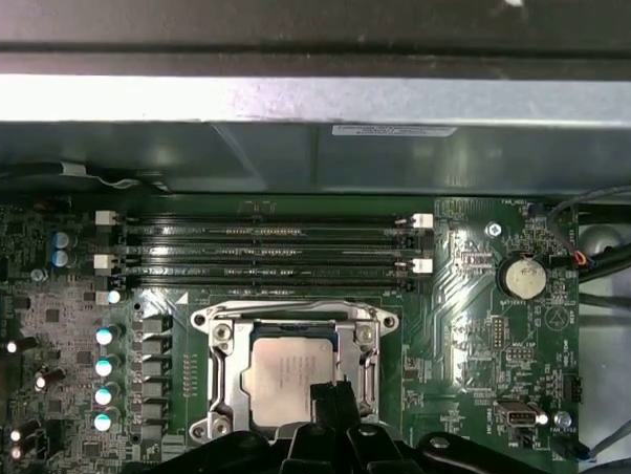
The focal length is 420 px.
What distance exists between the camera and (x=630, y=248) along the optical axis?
0.718ft

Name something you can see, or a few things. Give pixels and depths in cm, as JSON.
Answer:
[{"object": "round silver coin battery", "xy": [523, 276], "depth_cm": 20.3}, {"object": "small square silver-topped cpu", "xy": [284, 373], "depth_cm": 19.8}]

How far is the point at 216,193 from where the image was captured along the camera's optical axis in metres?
0.204

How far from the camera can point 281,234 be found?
0.206 m

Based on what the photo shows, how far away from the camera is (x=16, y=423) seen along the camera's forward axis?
0.202 metres

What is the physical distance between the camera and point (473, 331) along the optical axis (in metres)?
0.208

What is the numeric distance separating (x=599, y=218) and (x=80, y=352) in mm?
280

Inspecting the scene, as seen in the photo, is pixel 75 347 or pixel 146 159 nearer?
pixel 146 159

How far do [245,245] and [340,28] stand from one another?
15.6cm

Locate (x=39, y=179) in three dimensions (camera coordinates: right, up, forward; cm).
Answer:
(-11.8, 2.4, 17.5)

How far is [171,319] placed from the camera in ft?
0.674

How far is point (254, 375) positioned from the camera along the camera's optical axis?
199 mm

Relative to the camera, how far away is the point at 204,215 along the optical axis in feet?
0.676

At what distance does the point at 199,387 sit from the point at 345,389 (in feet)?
0.302

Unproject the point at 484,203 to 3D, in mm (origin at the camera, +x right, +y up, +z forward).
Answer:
(85, 17, 210)

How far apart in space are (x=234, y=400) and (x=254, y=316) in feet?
0.135
